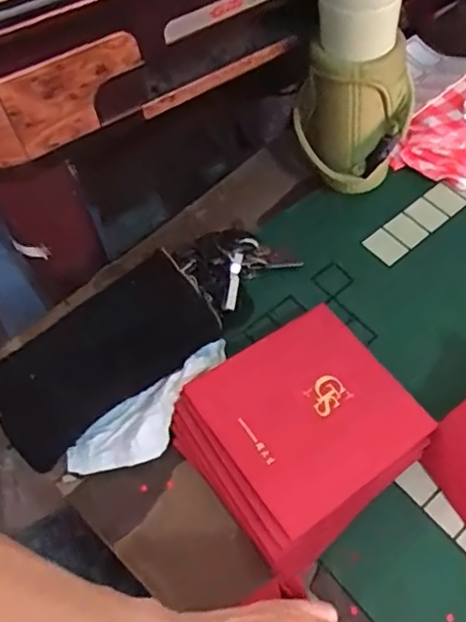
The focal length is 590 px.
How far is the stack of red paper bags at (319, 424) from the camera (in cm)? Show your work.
Opposite edges: (221, 502), (376, 358)
Physical size ≈ 16.5 cm
Size in pixels = √((376 − 221)² + (502 − 358)²) = 212 px
Depth = focal length × physical size / size in pixels = 590 × 16.5 / 212 = 45.9 cm
